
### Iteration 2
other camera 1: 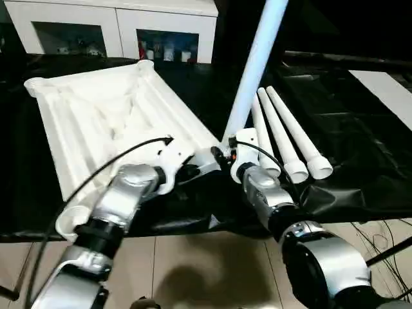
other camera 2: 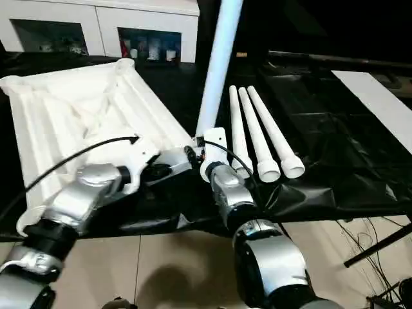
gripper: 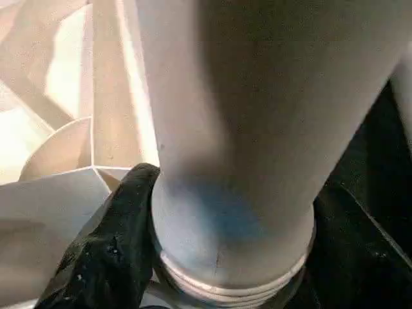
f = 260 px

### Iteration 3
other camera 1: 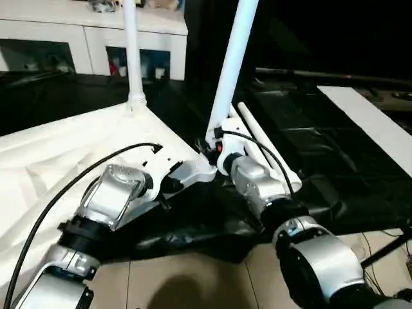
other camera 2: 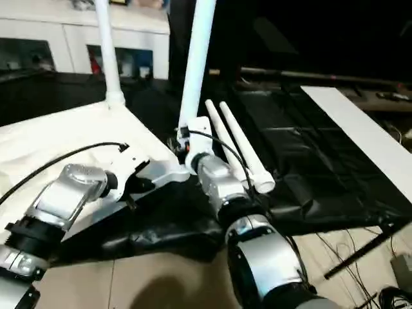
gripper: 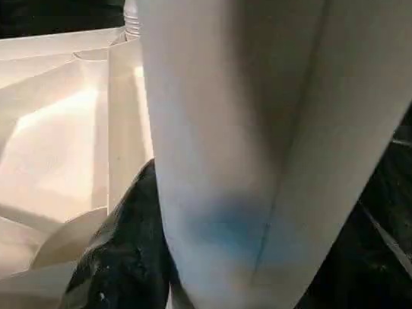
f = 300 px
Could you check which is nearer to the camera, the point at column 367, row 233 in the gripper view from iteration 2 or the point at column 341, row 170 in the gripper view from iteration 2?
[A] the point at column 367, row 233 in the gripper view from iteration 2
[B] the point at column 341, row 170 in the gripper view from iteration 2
A
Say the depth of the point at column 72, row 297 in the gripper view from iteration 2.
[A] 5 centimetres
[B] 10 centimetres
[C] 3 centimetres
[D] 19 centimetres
A
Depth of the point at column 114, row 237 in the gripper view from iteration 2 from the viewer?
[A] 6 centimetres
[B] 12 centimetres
A
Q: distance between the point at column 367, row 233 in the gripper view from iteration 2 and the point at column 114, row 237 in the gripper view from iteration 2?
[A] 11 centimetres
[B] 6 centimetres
B
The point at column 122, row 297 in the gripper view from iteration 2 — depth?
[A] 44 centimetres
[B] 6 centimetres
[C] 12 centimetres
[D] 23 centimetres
B
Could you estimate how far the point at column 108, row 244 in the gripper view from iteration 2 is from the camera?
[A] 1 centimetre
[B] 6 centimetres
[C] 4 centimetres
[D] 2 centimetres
B
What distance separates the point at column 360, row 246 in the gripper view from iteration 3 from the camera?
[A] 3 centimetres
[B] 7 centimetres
B
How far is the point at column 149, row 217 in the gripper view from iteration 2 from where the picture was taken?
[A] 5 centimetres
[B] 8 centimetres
B
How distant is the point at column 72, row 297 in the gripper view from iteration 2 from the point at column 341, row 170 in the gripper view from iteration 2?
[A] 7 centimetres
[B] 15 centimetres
B
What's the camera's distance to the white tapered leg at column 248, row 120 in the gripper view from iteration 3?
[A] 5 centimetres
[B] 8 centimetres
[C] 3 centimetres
A
